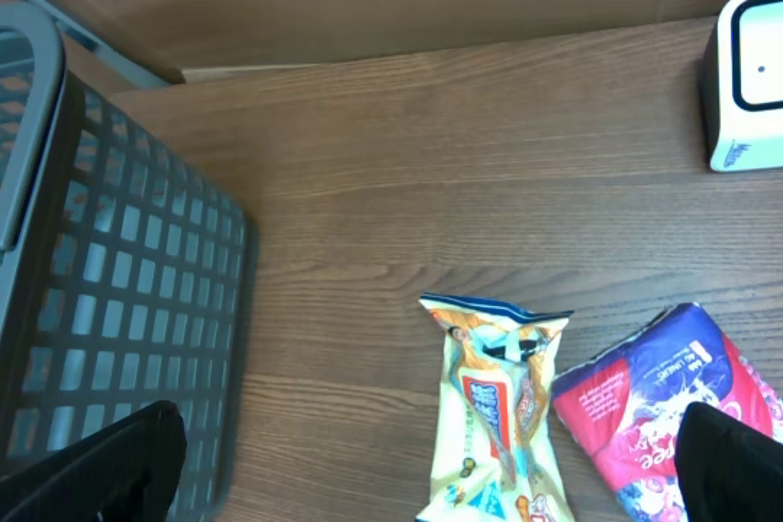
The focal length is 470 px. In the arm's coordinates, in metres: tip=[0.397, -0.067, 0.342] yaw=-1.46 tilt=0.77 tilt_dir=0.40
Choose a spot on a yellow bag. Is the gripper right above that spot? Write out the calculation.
Yellow bag: at (496, 483)
Going straight down, the gripper lands at: (518, 405)
Error right in the picture ≈ -0.024 m
Error up in the picture ≈ -0.063 m
Picture right, in the arm's axes = (cos(yaw), sin(yaw)) = (cos(-1.46), sin(-1.46)) = (0.111, -0.994)
Picture up, in the arm's axes = (-sin(yaw), cos(yaw)) = (0.994, 0.111)
Move = error right * picture right + error up * picture up = -0.024 * (0.111, -0.994) + (-0.063) * (0.994, 0.111) = (-0.065, 0.017) m
New position = tip + move = (0.397, -0.067) + (-0.065, 0.017) = (0.332, -0.050) m
Distance to move = sqrt((-0.065)^2 + 0.017^2) = 0.067 m
Lined up (within 0.02 m)? 0.067 >= 0.02, so no
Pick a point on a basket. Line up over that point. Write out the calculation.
Basket: at (106, 244)
Going straight down, the gripper lands at: (518, 405)
Error right in the picture ≈ -0.273 m
Error up in the picture ≈ 0.108 m
Picture right, in the arm's axes = (cos(yaw), sin(yaw)) = (cos(-1.46), sin(-1.46)) = (0.111, -0.994)
Picture up, in the arm's axes = (-sin(yaw), cos(yaw)) = (0.994, 0.111)
Move = error right * picture right + error up * picture up = -0.273 * (0.111, -0.994) + 0.108 * (0.994, 0.111) = (0.077, 0.283) m
New position = tip + move = (0.397, -0.067) + (0.077, 0.283) = (0.474, 0.216) m
Distance to move = sqrt(0.077^2 + 0.283^2) = 0.293 m
Lined up before moving (within 0.02 m)? 0.293 >= 0.02, so no
